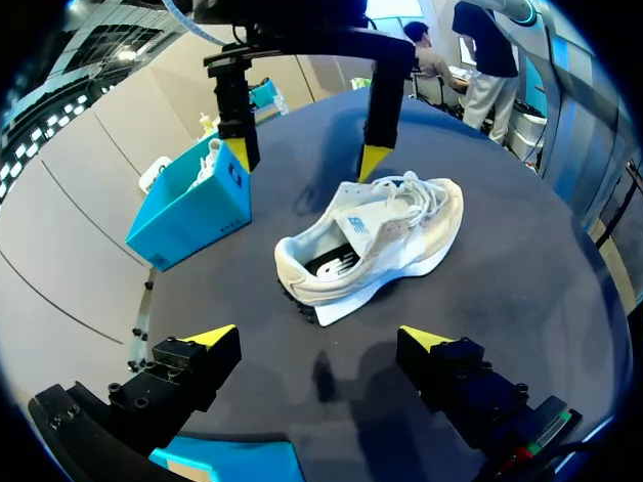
Query: Distance of the point at [245, 111] relative to the point at [304, 343]?
a) 10.6 inches
b) 21.1 inches
Result: a
Query: How far is the point at [333, 306] from the point at [477, 144]?
a) 72.4 inches
b) 10.5 inches
c) 38.0 inches
d) 19.9 inches
Result: d
Query: Quick one: the point at [281, 265] nearer the lens than the point at [477, 144]?
a) Yes
b) No
Result: a
Query: What distance separates the point at [202, 148] from the camera?
a) 23.7 inches
b) 14.3 inches
c) 39.1 inches
d) 8.7 inches
Result: a
Query: checking depth order, the point at [333, 306] or the point at [245, 111] nearer the camera?
a) the point at [333, 306]
b) the point at [245, 111]
Result: b
